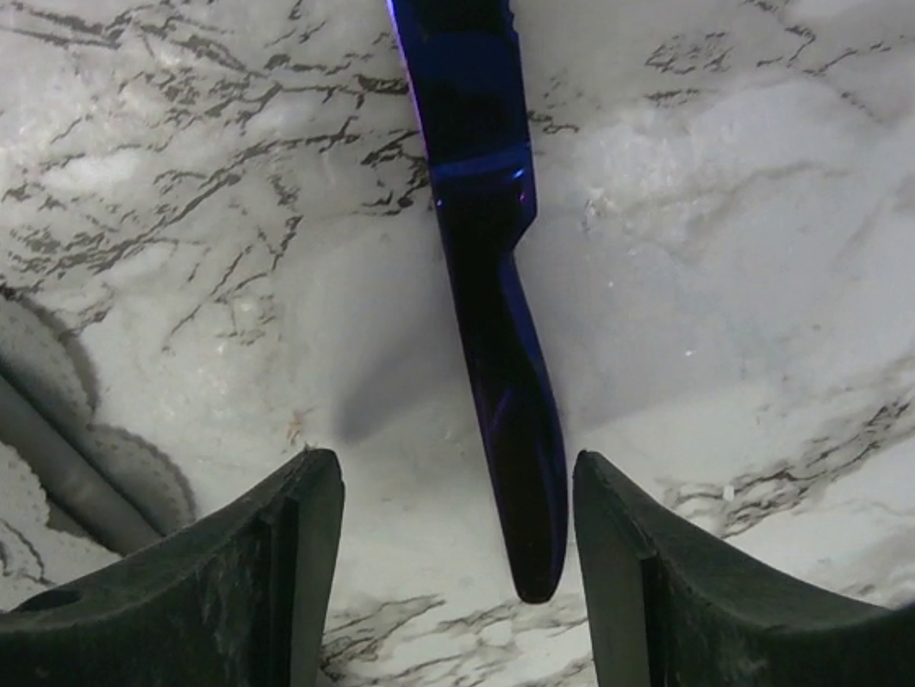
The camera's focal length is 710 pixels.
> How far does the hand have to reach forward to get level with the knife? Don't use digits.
Four centimetres
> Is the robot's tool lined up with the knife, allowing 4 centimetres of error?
No
